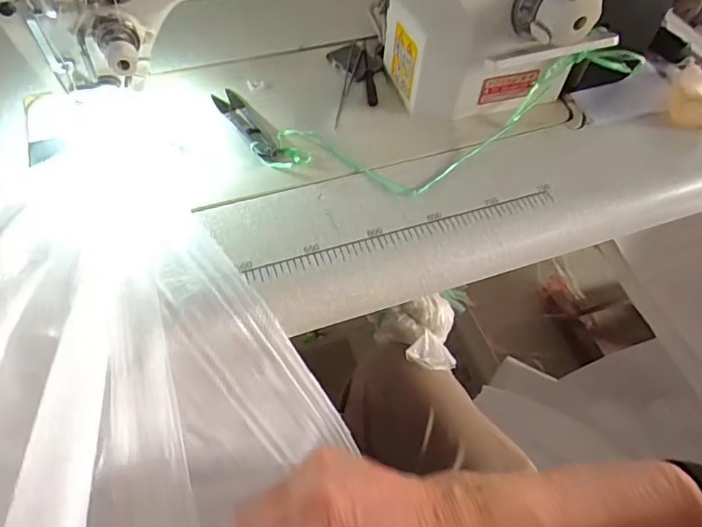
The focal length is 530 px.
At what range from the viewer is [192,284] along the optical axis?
35.9cm

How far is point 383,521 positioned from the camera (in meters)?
0.243

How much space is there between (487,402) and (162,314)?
571 mm

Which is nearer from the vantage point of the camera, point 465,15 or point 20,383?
point 20,383

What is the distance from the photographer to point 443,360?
54.7 cm

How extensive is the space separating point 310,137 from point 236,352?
19.1cm

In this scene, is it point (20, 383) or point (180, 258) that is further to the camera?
point (180, 258)

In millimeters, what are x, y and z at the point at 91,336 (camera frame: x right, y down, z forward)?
(-148, 42, 301)

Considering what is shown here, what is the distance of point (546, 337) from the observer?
105.2cm

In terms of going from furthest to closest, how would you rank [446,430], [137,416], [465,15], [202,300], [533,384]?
[533,384]
[446,430]
[465,15]
[202,300]
[137,416]

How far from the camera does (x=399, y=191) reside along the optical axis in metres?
0.414

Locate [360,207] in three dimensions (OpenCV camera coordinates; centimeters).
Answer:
(0.7, -4.3, 40.5)

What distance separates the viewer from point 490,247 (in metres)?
0.398

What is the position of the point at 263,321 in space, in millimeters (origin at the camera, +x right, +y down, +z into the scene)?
(-59, 39, 358)

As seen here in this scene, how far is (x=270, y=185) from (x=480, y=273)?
0.576 feet

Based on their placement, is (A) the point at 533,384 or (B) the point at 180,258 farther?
(A) the point at 533,384

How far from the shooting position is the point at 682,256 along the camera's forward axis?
59.6 centimetres

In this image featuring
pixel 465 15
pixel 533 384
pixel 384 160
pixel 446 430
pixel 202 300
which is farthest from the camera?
pixel 533 384

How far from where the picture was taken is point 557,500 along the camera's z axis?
0.907 ft

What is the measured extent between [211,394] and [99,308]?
0.317 feet

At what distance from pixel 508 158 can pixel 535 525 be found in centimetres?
28.0

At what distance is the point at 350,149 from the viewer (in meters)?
0.436

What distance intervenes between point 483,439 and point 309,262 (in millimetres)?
241
